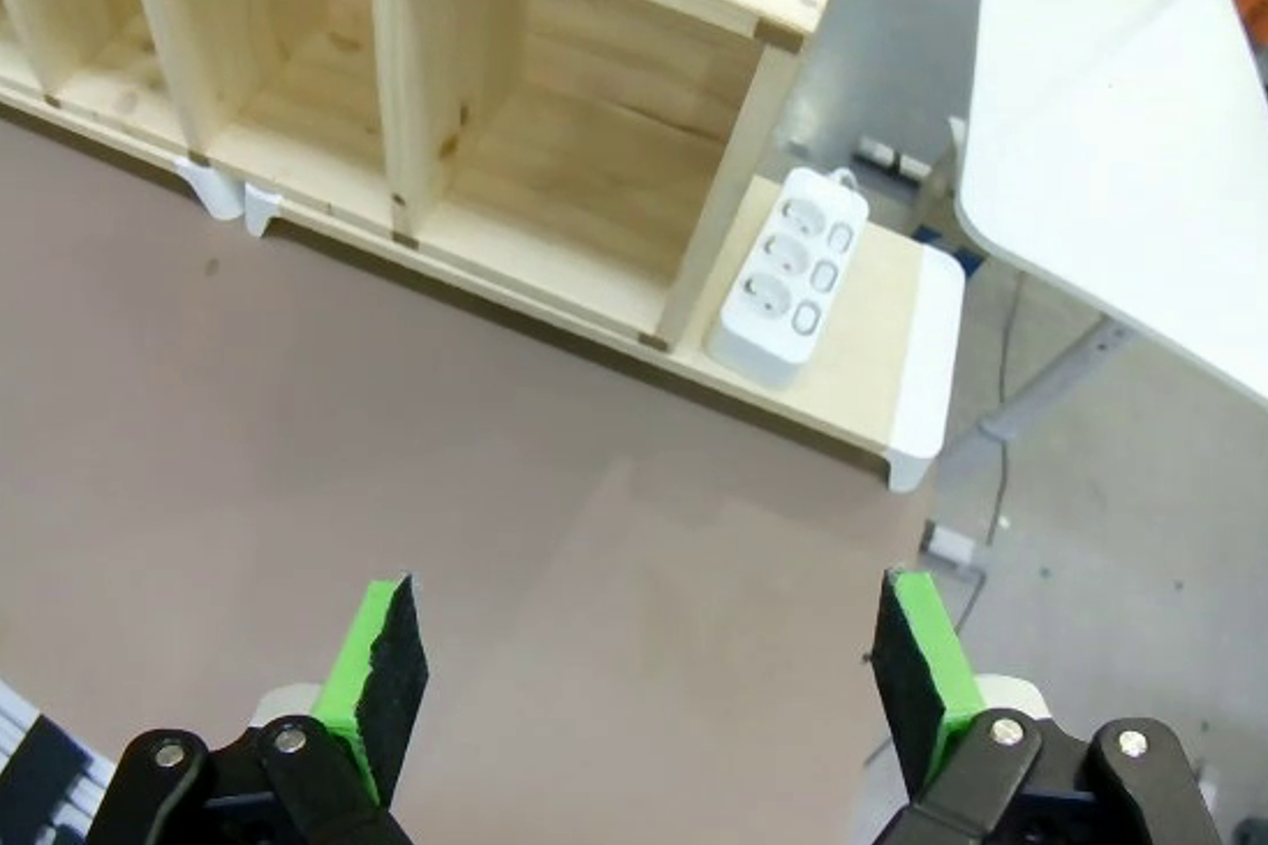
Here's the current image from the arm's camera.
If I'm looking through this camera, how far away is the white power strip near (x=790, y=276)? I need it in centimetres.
58.5 centimetres from the camera.
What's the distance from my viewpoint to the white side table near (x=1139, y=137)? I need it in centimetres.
That's 93.6 centimetres.
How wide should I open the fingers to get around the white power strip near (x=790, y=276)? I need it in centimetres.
Something like 6.8 centimetres.
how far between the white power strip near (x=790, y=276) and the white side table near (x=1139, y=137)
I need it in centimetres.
It's about 70.5 centimetres.
